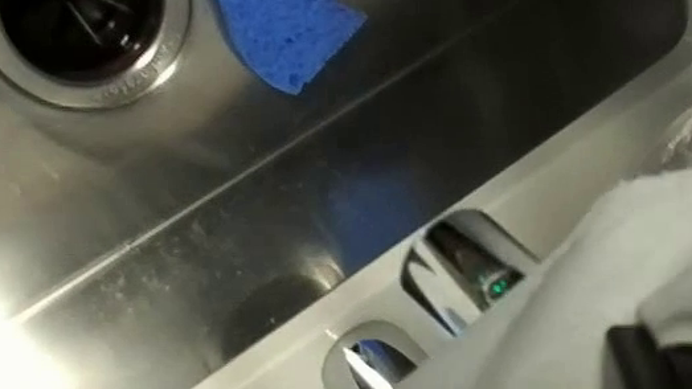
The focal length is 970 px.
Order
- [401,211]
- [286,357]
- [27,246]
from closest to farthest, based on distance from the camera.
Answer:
[286,357]
[27,246]
[401,211]

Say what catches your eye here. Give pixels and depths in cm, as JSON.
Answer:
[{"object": "faucet", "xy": [465, 265], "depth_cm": 22.2}]

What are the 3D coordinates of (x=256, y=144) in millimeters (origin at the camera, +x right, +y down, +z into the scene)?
(-55, -30, 632)

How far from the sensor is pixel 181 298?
0.639 m

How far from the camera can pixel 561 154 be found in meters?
0.543

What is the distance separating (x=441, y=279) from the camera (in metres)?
0.225

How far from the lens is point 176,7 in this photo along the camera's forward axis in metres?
0.584

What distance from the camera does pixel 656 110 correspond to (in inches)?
22.00

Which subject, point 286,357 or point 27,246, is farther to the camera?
point 27,246

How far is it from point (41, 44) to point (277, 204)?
0.169 m

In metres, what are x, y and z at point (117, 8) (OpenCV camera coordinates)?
(-0.126, -0.103, 0.582)

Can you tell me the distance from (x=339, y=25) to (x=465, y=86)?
115 mm

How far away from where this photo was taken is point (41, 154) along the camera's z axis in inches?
22.83

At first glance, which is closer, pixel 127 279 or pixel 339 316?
pixel 339 316

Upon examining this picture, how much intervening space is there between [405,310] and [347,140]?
17.1cm

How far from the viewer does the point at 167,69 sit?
59.5 centimetres

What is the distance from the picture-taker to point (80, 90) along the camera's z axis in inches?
22.78
